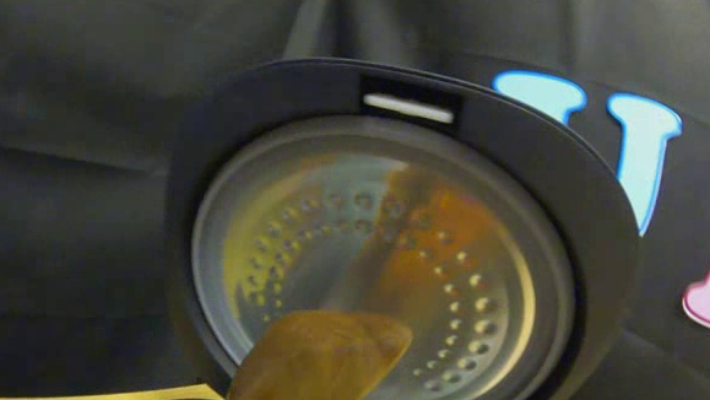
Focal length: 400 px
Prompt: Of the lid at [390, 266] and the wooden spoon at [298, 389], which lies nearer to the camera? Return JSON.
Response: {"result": "wooden spoon"}

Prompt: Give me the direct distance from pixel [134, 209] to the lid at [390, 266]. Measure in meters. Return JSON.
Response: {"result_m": 0.822}

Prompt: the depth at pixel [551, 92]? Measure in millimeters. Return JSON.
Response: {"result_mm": 582}

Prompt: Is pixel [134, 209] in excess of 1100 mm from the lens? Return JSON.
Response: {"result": false}

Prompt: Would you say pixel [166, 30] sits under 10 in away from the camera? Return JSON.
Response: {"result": false}

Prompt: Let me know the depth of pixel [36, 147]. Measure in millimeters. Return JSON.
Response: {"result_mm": 703}

